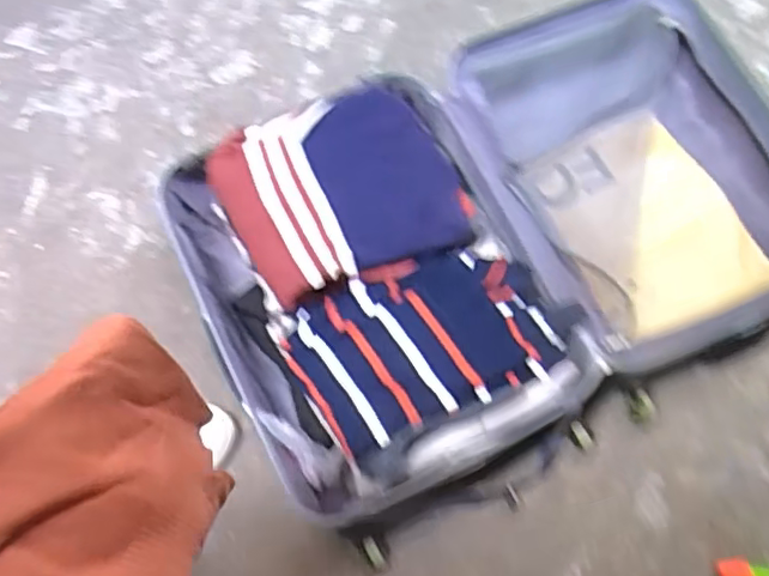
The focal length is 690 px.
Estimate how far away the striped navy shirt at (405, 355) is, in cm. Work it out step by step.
Opposite edges: (304, 399), (537, 287)
Actual size ≈ 35.2 cm
Size in the image = √((537 − 304)² + (399 − 287)²) = 259 px
Distance = focal length × actual size ÷ size in the image = 690 × 35.2 ÷ 259 = 93.8 cm
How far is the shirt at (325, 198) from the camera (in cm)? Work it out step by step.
Opposite edges: (234, 232), (446, 153)
Actual size ≈ 32.9 cm
Size in the image = √((446 − 234)² + (232 − 153)²) = 226 px
Distance = focal length × actual size ÷ size in the image = 690 × 32.9 ÷ 226 = 100.4 cm
